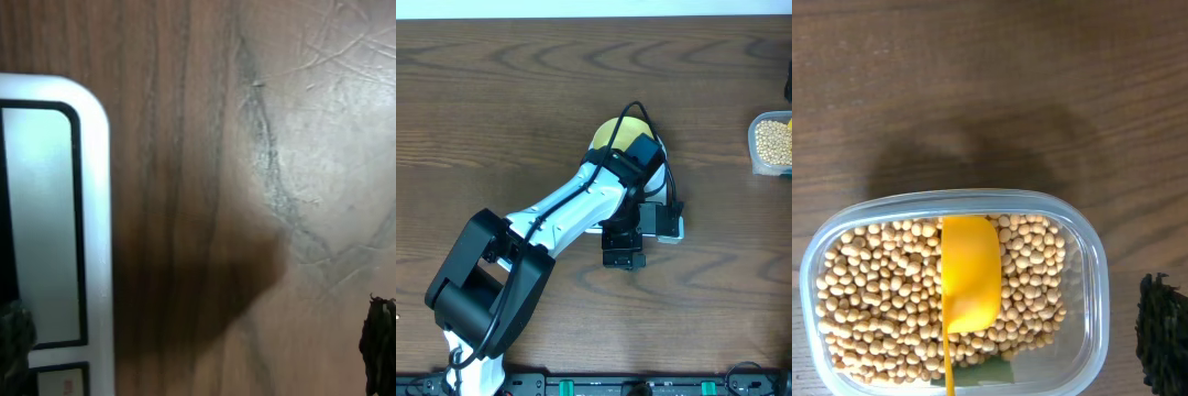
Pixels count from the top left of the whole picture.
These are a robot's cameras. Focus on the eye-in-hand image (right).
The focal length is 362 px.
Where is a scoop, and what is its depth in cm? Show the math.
Pixel: (970, 271)
Edge pixels: (942, 307), (1000, 307)
Size in the image = 1000 - 942 = 58 px
Physical size ~ 3.2 cm
Distance from the camera = focal length * physical size / size in the image = 362 * 3.2 / 58 = 20.0 cm
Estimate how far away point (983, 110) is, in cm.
24.5
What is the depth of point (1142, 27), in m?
0.23
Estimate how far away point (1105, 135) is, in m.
0.24
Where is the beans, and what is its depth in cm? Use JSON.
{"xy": [882, 299], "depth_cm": 20.1}
